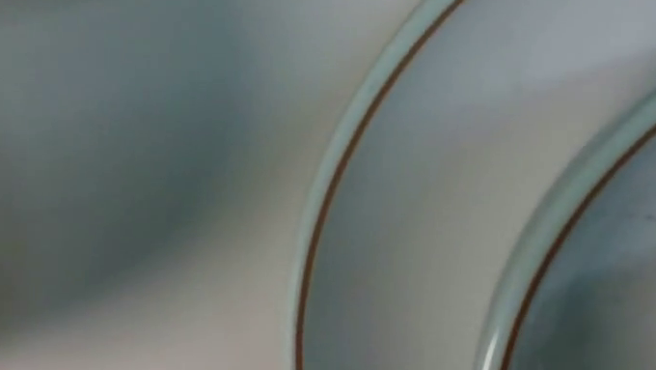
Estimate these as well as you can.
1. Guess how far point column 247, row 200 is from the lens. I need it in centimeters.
The depth is 15.7 cm.
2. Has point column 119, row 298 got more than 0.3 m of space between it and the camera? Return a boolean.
false
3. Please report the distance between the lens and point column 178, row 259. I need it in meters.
It's 0.159 m away.
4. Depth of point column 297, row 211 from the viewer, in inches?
Roughly 6.2 in from the viewpoint.
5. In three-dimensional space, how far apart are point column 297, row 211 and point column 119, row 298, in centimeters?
Looks like 3.6 cm.
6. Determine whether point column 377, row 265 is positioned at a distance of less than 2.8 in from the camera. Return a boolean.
false
